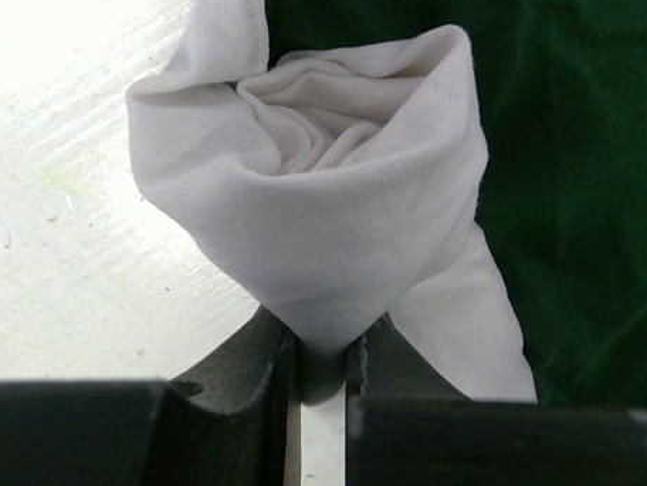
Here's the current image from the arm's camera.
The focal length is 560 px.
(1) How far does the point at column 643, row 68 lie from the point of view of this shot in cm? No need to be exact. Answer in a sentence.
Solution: That's 14 cm.
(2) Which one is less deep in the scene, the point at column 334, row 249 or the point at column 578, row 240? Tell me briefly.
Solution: Should be the point at column 334, row 249.
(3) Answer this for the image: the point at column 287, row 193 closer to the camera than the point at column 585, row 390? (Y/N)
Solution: Y.
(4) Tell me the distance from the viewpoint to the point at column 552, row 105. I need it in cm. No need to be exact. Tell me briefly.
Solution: Around 14 cm.
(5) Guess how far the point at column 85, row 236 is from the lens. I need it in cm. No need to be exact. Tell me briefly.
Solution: About 16 cm from the camera.
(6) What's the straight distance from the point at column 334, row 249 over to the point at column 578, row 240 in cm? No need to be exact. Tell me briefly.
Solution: Around 10 cm, point to point.
